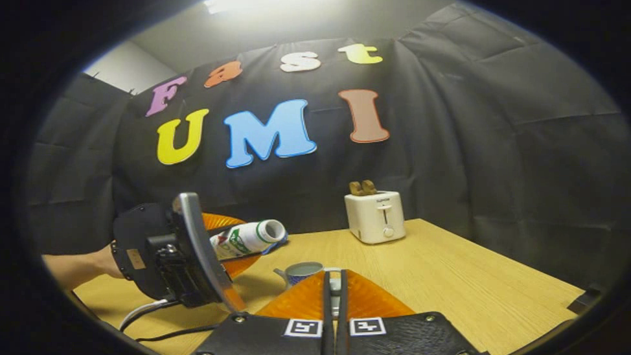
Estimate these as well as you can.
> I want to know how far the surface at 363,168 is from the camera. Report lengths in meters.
0.80 meters
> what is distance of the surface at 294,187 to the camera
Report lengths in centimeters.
82 centimeters
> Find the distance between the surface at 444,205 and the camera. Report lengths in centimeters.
69 centimeters
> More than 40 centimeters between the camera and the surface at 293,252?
yes
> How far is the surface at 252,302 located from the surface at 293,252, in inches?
11 inches
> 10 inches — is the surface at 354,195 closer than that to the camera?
no
